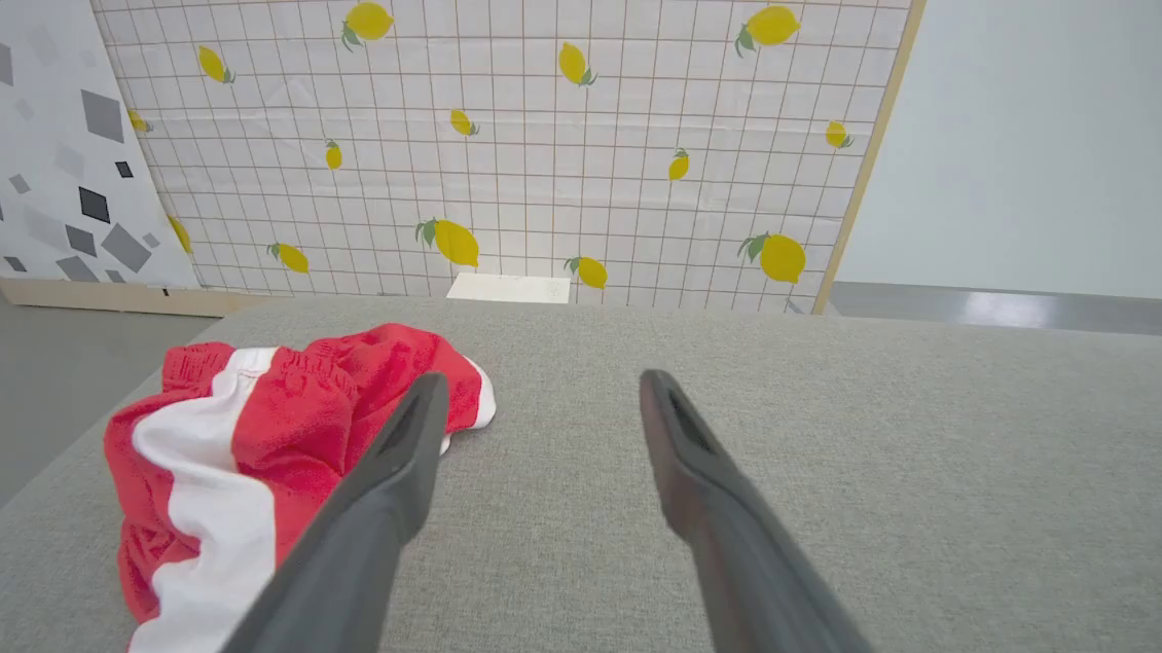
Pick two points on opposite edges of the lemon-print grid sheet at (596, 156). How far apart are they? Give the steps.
True span ≈ 123.7 cm
Endpoints: (146, 156), (863, 156)
Span in the image = 863 - 146 = 717 px
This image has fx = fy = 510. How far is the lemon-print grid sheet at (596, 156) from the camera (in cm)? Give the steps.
Distance = focal length * true span / span in the image = 510 * 123.7 / 717 = 88.0 cm
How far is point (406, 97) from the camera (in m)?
0.812
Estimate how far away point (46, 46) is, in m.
0.821
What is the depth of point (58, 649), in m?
0.210
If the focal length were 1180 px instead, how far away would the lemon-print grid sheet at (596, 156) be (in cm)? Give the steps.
Distance = focal length * true span / span in the image = 1180 * 123.7 / 717 = 203.6 cm
